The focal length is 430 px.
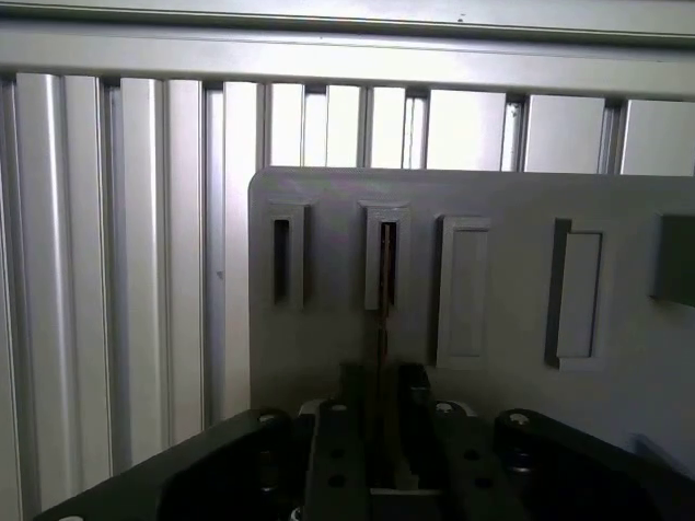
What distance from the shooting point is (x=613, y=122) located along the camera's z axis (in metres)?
0.17

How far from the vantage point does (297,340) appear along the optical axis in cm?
17.1

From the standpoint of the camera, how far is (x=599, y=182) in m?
0.16

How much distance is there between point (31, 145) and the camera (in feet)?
0.56

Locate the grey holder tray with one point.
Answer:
[315,325]

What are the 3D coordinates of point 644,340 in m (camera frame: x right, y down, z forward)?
(0.120, 0.033, 0.172)

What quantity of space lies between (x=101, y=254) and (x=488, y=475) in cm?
16.4

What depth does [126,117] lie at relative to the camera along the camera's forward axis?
168mm

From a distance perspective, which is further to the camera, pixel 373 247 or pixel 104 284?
pixel 104 284

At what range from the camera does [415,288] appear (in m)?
0.17

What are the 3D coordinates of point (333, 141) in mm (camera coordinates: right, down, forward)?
(-6, -46, 170)

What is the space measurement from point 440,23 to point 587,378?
0.15 metres

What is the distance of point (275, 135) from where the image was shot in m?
0.17

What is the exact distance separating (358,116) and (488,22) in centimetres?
6.1

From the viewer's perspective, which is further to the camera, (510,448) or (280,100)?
(280,100)

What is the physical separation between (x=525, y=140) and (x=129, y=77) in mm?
157

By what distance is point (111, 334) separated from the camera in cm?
17.9

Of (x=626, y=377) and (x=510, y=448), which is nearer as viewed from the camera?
(x=510, y=448)
